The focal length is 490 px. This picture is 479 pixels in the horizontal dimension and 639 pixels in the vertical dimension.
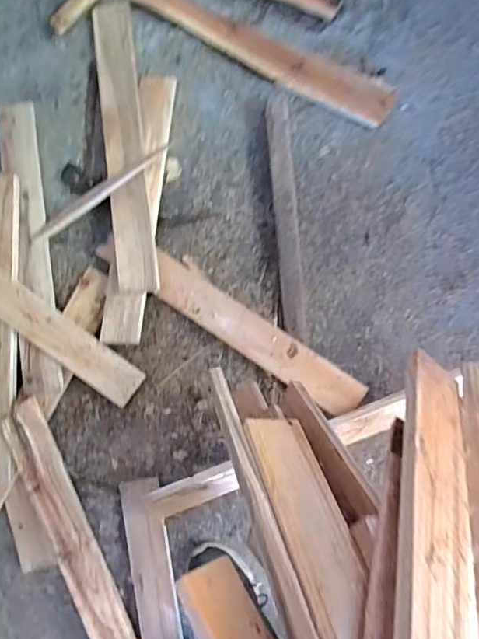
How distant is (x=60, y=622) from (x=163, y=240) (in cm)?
66.5

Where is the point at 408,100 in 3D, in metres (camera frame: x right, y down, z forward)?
(0.270, -0.350, 0.778)

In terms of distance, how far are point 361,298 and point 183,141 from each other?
391 millimetres

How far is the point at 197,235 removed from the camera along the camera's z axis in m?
0.81

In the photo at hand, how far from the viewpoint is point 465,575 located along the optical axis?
358 millimetres

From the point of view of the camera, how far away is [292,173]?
0.77 m

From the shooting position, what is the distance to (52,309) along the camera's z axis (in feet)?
2.60

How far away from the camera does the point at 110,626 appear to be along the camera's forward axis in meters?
0.79

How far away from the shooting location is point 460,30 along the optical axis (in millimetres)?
769

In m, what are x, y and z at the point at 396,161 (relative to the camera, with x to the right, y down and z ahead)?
(0.252, -0.254, 0.782)

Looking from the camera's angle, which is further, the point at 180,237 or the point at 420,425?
the point at 180,237

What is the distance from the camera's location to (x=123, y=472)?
810 mm

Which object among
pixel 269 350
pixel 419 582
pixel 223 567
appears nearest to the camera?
pixel 419 582

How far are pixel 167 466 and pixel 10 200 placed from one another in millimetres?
512

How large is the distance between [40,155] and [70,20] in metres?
0.23

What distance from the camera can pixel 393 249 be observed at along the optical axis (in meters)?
0.79

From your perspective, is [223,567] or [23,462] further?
[23,462]

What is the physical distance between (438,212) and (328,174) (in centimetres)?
18.4

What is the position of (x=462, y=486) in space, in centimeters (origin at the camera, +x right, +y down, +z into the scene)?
(19.1, 14.3, 42.1)

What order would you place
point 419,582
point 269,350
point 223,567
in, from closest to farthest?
point 419,582 → point 223,567 → point 269,350

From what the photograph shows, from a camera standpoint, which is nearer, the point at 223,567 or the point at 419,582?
the point at 419,582

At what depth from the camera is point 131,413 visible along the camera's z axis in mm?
821

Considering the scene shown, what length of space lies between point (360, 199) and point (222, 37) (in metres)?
0.35
